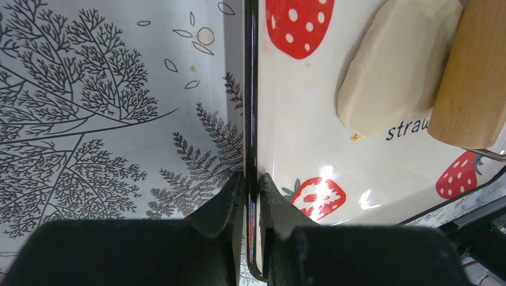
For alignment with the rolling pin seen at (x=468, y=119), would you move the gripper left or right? Right
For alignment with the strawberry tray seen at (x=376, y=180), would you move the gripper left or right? Right
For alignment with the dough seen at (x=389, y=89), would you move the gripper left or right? Right
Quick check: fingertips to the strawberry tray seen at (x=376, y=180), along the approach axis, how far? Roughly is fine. 4 centimeters
